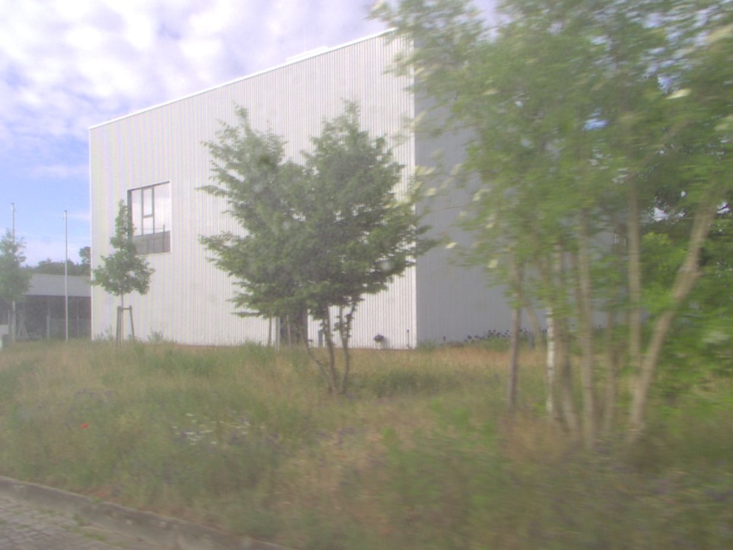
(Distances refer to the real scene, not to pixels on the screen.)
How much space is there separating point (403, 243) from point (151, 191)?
114 feet

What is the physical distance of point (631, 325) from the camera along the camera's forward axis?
14.5 feet

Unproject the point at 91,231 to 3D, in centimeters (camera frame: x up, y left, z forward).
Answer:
(286, 1894, 4212)

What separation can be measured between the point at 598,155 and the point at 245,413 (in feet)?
12.4

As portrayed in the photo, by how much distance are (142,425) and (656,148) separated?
200 inches

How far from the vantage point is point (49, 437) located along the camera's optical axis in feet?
20.5

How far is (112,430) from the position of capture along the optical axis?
572 centimetres

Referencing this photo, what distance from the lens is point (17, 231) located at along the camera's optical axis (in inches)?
1203

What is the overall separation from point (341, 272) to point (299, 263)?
706mm

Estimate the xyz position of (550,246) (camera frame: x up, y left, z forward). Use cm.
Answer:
(20, -136, 471)

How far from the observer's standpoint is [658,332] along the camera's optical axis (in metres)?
4.12

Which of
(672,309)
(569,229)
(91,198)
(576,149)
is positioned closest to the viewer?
(672,309)

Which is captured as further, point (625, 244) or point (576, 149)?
point (625, 244)

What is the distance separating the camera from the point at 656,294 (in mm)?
3977

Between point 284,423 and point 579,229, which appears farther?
point 284,423

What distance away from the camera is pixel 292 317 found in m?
9.76

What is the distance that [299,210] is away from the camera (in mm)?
9087

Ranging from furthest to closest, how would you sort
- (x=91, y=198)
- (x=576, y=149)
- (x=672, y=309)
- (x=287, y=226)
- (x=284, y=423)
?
(x=91, y=198) → (x=287, y=226) → (x=284, y=423) → (x=576, y=149) → (x=672, y=309)

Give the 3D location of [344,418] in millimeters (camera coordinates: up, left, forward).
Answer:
(-1549, 254, 6878)

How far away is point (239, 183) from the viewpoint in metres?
9.80

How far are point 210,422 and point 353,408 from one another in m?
2.02

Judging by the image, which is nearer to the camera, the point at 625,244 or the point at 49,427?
the point at 625,244

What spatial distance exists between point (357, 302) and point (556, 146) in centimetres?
559
